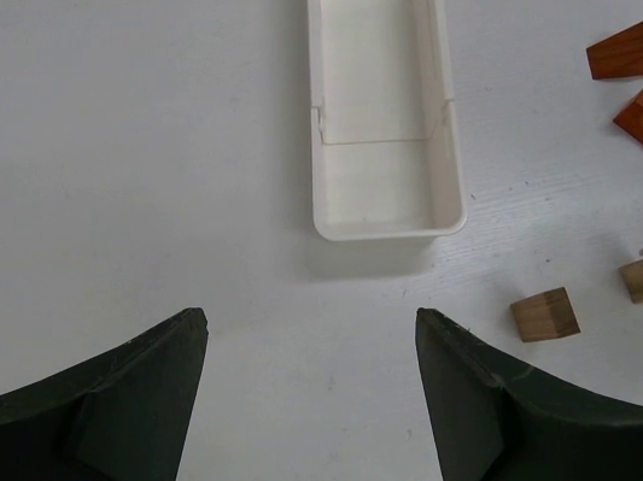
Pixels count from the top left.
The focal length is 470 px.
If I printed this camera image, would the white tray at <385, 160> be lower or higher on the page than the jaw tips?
The white tray at <385, 160> is higher in the camera image.
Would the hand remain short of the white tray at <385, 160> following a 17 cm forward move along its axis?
Yes.
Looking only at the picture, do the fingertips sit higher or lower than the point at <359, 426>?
The fingertips are higher in the picture.
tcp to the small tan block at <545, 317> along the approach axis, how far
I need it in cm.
7.9 cm forward.
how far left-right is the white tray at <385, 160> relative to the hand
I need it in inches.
About 2.1 in to the right, I think.
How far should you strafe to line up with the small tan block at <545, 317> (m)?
About 0.144 m to the right.
